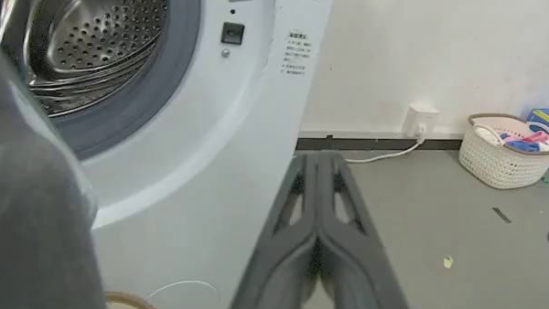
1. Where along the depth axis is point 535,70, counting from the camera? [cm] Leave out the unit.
136.8
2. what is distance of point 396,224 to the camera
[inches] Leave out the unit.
41.8
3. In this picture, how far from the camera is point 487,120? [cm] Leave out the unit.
138.5
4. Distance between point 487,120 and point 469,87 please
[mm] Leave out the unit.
146
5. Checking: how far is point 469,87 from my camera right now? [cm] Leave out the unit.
132.1
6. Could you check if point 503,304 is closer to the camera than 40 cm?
no
